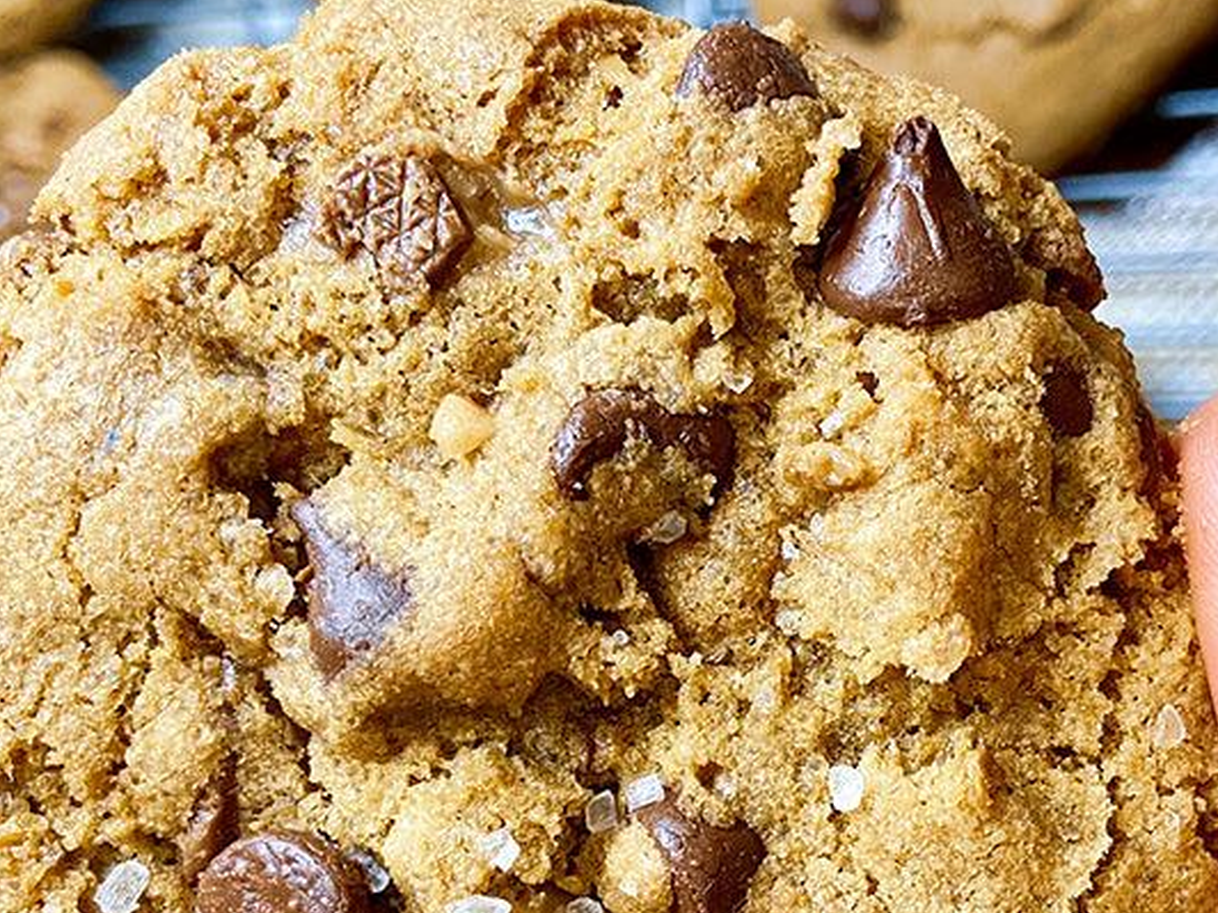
Measured point to point, the chocolate chunk located at [916, 243] and the cookie with chocolate chunks located at [548, 705] are 41 millimetres apart.
Relative to the camera, the chocolate chunk located at [916, 243] sits at a depth of 174 millimetres.
The chocolate chunk located at [916, 243] is approximately 12 millimetres in width.
